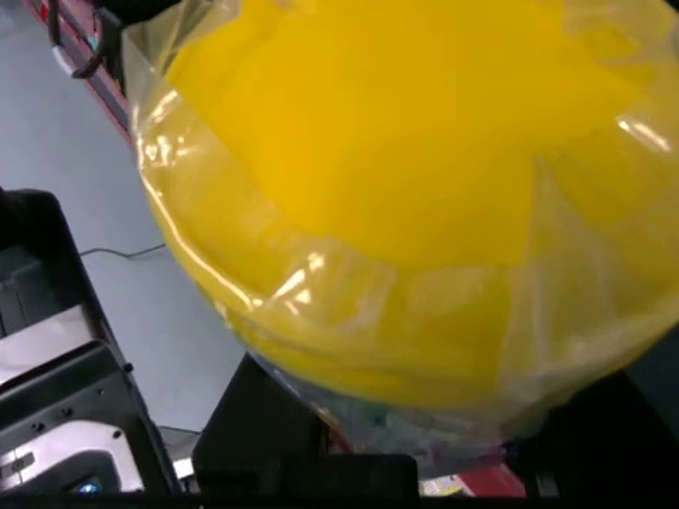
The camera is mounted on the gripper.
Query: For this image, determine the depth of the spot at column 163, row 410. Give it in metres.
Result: 1.305
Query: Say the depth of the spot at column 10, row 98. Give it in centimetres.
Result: 209.1
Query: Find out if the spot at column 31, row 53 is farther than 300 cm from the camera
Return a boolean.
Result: false
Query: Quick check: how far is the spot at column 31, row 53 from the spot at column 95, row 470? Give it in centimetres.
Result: 242.1
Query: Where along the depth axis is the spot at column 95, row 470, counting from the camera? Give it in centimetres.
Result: 44.5
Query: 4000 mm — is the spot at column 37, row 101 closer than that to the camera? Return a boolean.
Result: true
